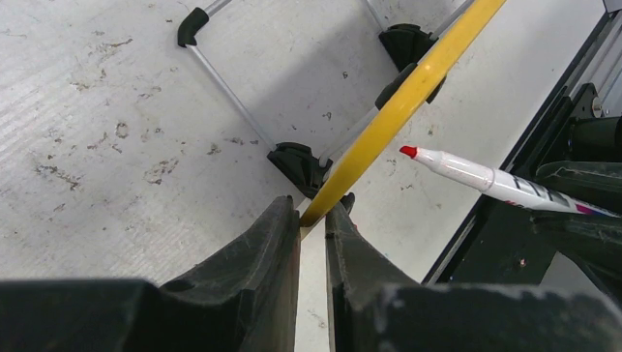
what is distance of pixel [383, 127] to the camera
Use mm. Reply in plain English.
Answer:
The camera is separated from pixel [383, 127] by 87 mm.
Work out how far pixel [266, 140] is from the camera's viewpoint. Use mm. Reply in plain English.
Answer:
The scene depth at pixel [266, 140] is 292 mm.
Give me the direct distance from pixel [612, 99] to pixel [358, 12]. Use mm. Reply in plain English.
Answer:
Pixel [612, 99] and pixel [358, 12] sit about 501 mm from each other.
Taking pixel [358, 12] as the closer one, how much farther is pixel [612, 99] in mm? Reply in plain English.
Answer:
Seen from the camera, pixel [612, 99] lies further off than pixel [358, 12] by about 274 mm.
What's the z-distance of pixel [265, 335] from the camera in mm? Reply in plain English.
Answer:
The distance from the camera to pixel [265, 335] comes out to 71 mm.
